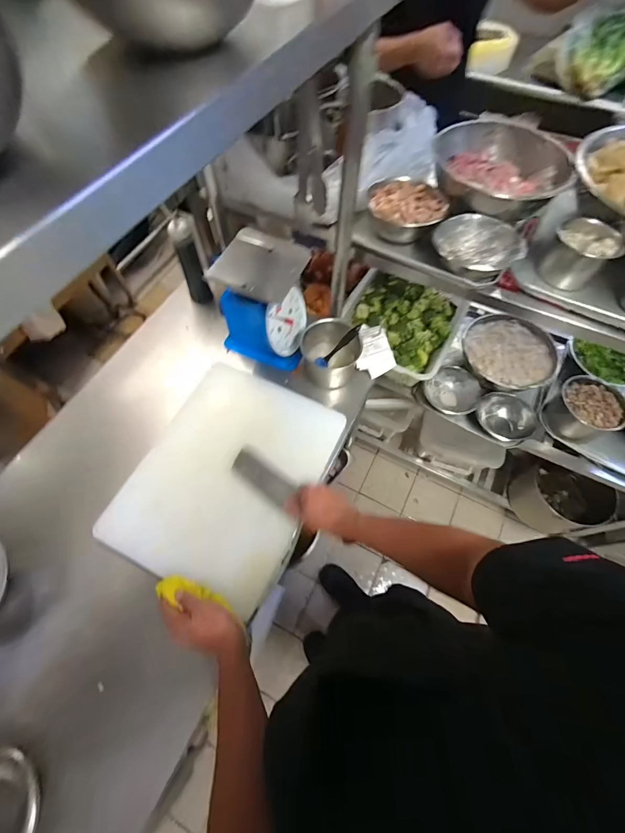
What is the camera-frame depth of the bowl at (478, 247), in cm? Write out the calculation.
Edge pixels: (432, 245), (527, 245)
True size across the view ≈ 19.2 cm
Apparent size = 527 − 432 = 95 px
Focal length ≈ 350 px
Depth = focal length × true size ÷ apparent size = 350 × 19.2 ÷ 95 = 70.7 cm
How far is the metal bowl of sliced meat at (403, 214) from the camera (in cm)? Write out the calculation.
Edge pixels: (366, 209), (449, 209)
True size across the view ≈ 17.6 cm
Apparent size = 449 − 366 = 83 px
Depth = focal length × true size ÷ apparent size = 350 × 17.6 ÷ 83 = 74.2 cm
